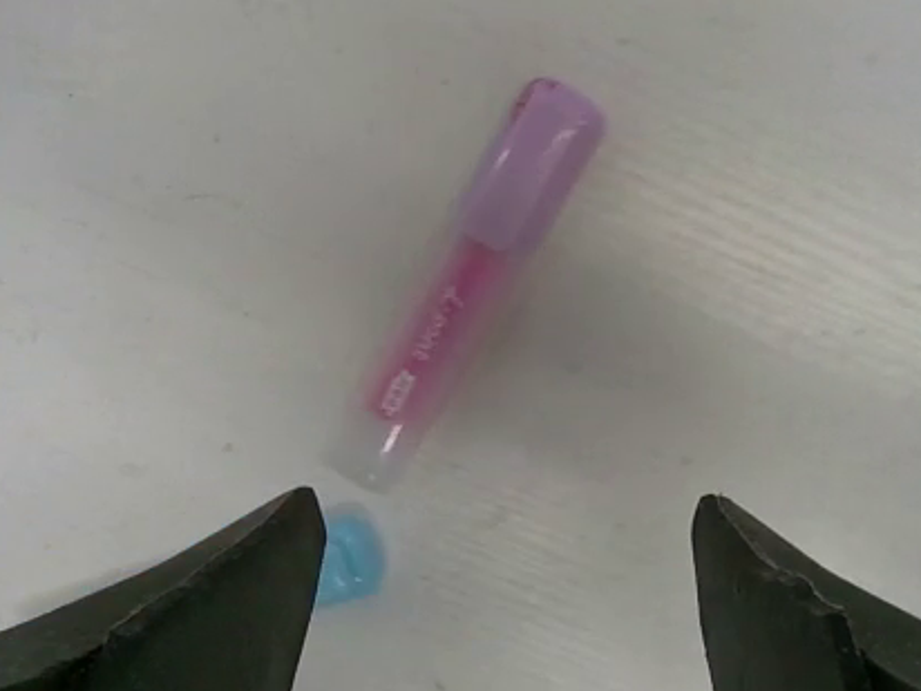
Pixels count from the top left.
- find the forward offset of the purple pen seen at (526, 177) from the fingertips along the gripper's pointing direction
[inches] Roughly is fine.
= 4
